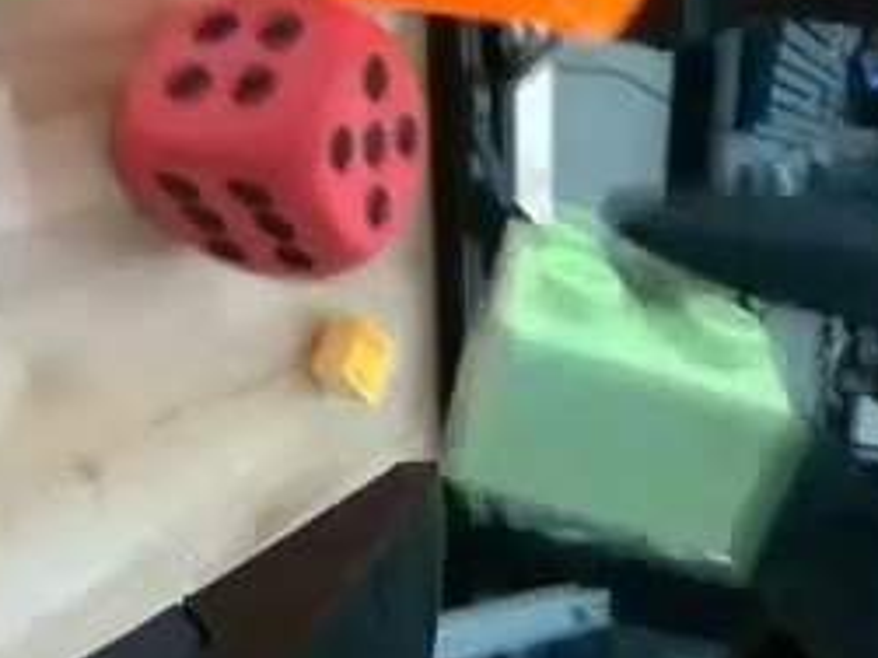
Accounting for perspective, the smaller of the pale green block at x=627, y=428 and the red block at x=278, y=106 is the pale green block.
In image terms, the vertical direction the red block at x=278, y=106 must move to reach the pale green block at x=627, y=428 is down.
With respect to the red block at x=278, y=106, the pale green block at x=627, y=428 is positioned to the right in the frame.
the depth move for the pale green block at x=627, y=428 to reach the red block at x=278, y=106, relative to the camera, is farther
